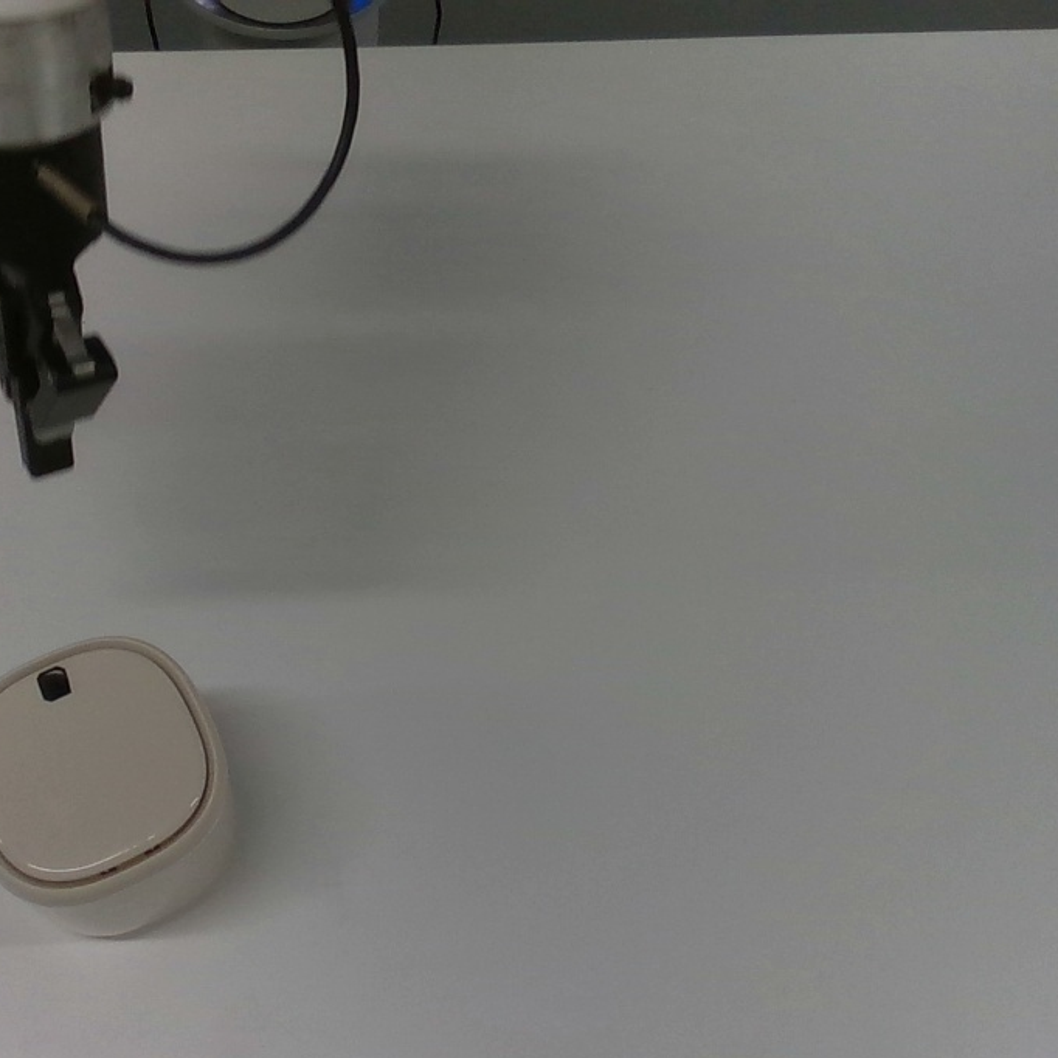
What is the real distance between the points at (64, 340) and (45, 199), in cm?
5.9
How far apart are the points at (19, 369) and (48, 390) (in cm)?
3.3
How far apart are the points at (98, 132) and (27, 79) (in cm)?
5.4
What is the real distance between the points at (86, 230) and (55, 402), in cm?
7.2
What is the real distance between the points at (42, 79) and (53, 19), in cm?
2.2
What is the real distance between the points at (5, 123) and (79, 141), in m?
0.041
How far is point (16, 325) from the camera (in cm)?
58.2
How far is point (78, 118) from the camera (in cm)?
51.9
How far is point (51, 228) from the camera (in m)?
0.544
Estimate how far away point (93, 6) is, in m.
0.503
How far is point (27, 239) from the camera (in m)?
0.542
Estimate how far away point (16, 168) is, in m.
0.522
